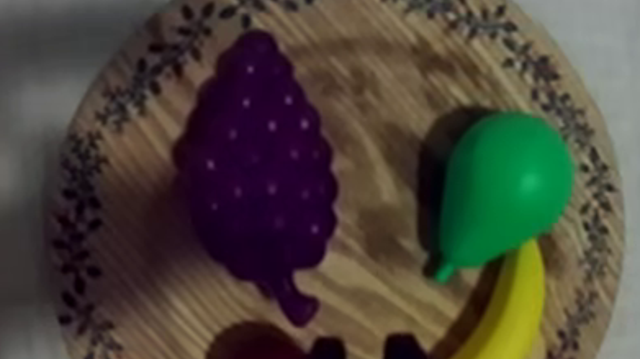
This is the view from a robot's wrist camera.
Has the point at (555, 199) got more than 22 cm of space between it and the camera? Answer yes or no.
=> yes
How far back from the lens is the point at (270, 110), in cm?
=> Approximately 28.5 cm.
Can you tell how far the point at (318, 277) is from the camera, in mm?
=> Roughly 335 mm from the viewpoint.
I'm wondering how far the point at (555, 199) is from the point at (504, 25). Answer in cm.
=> About 10.8 cm.
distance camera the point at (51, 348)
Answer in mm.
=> I'd say 308 mm.
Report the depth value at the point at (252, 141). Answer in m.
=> 0.280 m, roughly.
